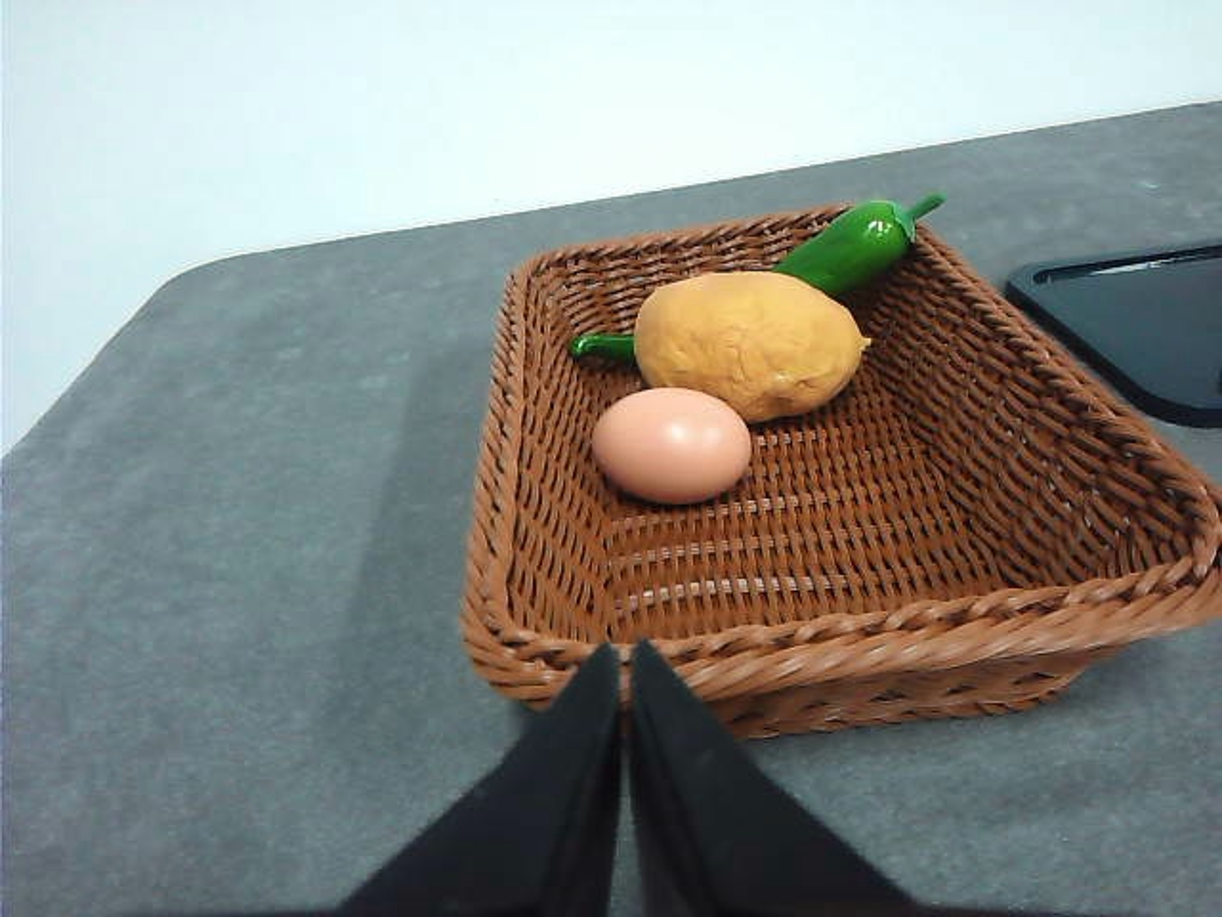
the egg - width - 5.8 cm
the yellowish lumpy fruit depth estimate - 33.4 cm
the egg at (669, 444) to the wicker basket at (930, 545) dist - 9.5 cm
